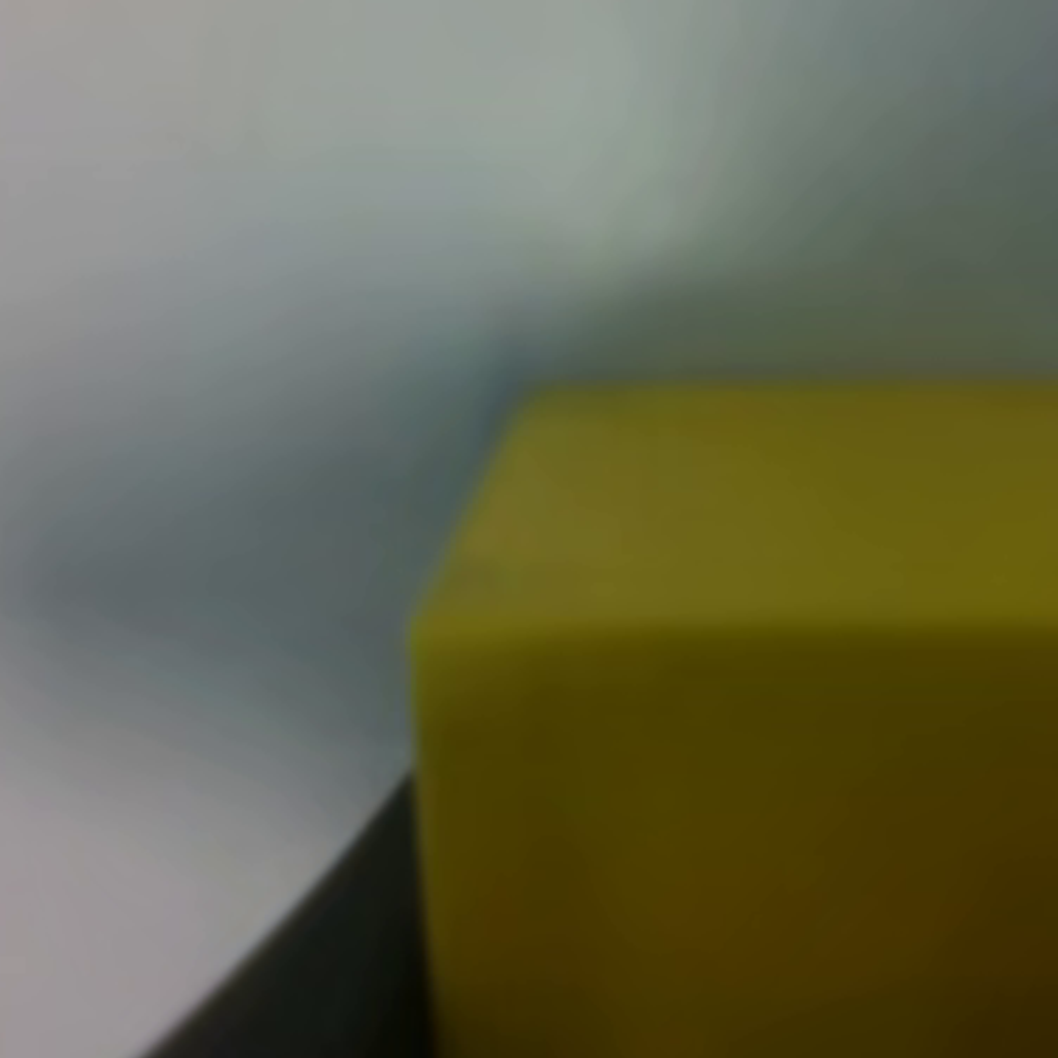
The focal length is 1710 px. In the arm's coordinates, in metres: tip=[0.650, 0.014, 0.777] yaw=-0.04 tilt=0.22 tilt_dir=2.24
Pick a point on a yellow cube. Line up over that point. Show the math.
Yellow cube: pixel (811, 730)
Going straight down, the gripper lands at: (767, 820)
Gap right in the picture ≈ 0.005 m
Gap up in the picture ≈ 0.018 m
Picture right, in the arm's axes = (cos(yaw), sin(yaw)) = (cos(-0.04), sin(-0.04)) = (0.999, -0.040)
Picture up, in the arm's axes = (-sin(yaw), cos(yaw)) = (0.040, 0.999)
Move = gap right × picture right + gap up × picture up = 0.005 × (0.999, -0.040) + 0.018 × (0.040, 0.999) = (0.006, 0.018) m
Goal = tip + move = (0.650, 0.014) + (0.006, 0.018) = (0.656, 0.032) m
Distance to move = √(0.006² + 0.018²) = 0.019 m
Lined up to begin with (within 0.02 m)? 0.019 < 0.02, so yes
